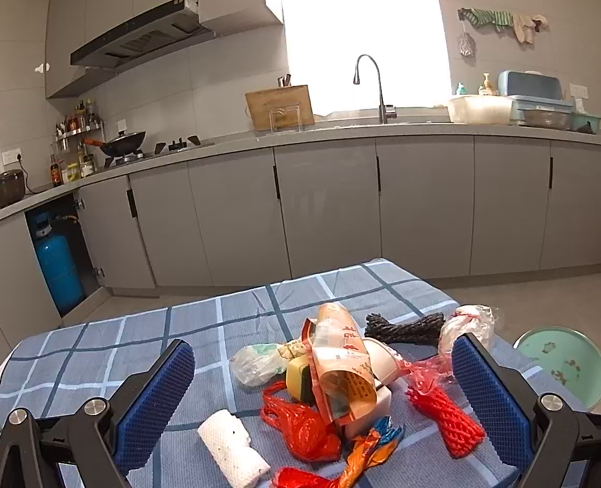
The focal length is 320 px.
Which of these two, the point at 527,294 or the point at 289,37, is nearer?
the point at 527,294

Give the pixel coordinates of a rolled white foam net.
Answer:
(234,452)

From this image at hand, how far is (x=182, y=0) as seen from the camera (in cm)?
115.5

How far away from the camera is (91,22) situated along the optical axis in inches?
53.46

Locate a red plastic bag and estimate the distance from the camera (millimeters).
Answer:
[303,429], 264 millimeters

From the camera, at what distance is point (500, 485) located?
0.187 m

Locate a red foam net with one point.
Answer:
[446,414]

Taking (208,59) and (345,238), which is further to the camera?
(208,59)

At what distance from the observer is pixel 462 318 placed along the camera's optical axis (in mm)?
356

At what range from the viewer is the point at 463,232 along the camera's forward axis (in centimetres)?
128.3

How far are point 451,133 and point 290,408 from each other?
121.4cm

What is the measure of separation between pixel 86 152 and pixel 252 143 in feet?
5.469

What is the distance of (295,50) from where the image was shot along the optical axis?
162.4 cm

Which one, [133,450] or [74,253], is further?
[74,253]

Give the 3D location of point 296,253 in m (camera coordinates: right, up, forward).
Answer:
(-0.020, -0.045, 1.464)

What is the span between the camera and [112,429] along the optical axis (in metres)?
0.063

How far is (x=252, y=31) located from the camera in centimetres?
161.1

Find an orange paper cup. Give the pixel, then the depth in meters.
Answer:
(341, 365), 0.267 meters

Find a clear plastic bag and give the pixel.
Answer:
(257, 365)

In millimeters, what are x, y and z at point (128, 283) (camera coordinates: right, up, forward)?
(-1044, -234, 1719)

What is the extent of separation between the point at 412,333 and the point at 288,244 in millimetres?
1059

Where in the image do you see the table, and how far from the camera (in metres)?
(128, 344), 0.496 metres

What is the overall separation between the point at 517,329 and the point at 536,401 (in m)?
1.307
